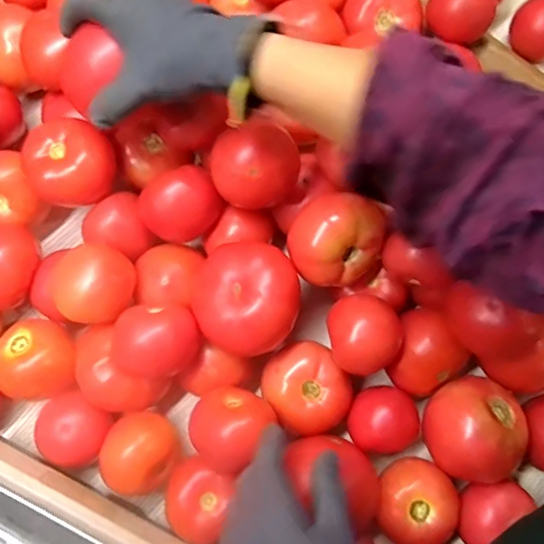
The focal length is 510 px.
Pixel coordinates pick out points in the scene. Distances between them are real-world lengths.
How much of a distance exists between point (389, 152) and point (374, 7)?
27.6 cm

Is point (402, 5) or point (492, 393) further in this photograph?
point (402, 5)

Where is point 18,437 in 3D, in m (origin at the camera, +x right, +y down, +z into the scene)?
(-0.236, 0.155, 0.479)

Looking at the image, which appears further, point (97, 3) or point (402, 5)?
point (402, 5)

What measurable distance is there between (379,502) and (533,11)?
0.50 metres

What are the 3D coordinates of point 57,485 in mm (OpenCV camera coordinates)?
(-172, 171, 412)

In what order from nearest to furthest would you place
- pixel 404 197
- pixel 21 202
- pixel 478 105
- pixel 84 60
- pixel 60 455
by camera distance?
pixel 478 105
pixel 404 197
pixel 84 60
pixel 60 455
pixel 21 202

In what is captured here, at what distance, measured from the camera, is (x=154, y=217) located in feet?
1.43

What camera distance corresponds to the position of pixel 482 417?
409 mm

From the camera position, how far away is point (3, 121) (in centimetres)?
49.0

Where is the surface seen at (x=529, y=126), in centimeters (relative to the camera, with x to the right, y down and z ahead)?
(13.5, -7.6, 27.1)

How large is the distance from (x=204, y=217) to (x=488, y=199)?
0.788ft

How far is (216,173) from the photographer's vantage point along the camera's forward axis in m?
0.42

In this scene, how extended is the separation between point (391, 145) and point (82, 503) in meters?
0.35

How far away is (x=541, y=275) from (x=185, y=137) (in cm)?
30.5

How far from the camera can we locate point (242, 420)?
1.312 feet

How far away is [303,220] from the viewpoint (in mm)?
407

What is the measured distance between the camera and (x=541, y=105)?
0.887 feet

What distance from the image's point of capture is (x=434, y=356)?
0.43 metres

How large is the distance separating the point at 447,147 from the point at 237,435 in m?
0.26

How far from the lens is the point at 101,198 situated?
0.46 m

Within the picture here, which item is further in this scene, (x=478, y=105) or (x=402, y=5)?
(x=402, y=5)

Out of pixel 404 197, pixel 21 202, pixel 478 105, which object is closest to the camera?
pixel 478 105
